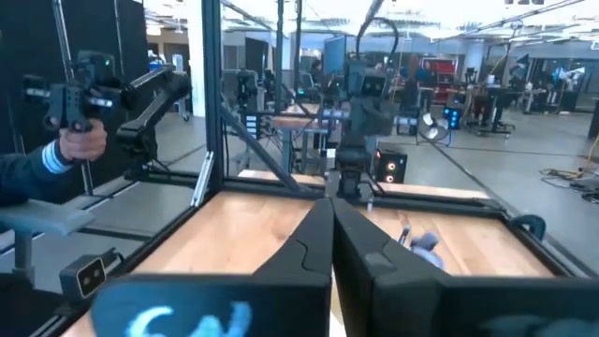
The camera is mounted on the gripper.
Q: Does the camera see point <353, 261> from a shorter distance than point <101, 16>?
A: Yes.
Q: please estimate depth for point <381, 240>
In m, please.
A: 0.07m.
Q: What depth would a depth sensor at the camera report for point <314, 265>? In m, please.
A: 0.06m.
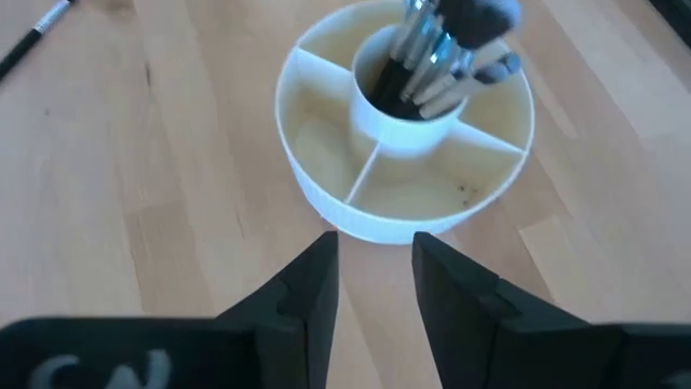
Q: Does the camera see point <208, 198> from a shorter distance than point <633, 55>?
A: Yes.
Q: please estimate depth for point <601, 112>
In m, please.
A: 0.34m.
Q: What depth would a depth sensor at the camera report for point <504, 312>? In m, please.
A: 0.06m.
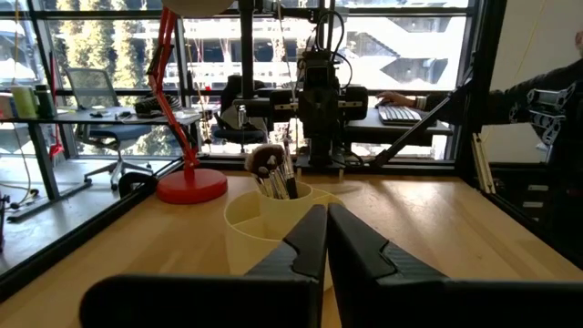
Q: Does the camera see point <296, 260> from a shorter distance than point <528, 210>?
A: Yes.
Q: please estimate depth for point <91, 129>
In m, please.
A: 2.82m.
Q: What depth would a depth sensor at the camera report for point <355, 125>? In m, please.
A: 1.03m.
